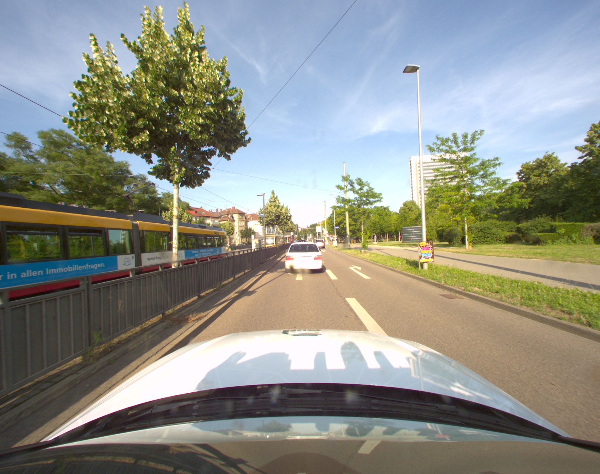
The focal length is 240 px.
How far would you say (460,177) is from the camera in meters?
18.9

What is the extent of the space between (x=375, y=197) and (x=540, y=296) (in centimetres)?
1570

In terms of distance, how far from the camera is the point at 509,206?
1599cm

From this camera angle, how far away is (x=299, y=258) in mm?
10285

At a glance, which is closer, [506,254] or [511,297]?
[511,297]

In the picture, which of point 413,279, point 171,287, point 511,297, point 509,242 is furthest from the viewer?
point 509,242

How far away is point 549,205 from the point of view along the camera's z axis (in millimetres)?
37458

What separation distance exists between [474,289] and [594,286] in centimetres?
236

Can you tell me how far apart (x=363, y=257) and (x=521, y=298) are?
12472 mm

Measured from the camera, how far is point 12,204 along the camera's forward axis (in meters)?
7.21

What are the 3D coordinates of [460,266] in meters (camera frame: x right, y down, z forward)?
(6.91, 1.24, 10.18)

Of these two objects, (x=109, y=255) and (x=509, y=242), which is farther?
(x=509, y=242)

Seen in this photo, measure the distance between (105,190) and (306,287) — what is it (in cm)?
3228

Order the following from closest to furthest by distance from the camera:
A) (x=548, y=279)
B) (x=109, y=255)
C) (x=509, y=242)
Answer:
(x=548, y=279) → (x=109, y=255) → (x=509, y=242)

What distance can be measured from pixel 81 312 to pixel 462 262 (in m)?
13.3

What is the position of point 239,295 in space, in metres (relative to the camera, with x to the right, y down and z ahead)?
(-1.68, 1.60, 6.47)

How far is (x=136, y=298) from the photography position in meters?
3.47

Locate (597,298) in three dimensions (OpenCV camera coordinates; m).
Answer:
(5.81, 1.18, 4.62)

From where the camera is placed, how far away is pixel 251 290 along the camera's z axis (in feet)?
24.7

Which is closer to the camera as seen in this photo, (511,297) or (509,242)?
(511,297)

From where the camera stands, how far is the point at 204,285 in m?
5.89

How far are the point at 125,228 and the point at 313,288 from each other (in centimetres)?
1002

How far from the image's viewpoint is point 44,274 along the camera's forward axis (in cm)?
776
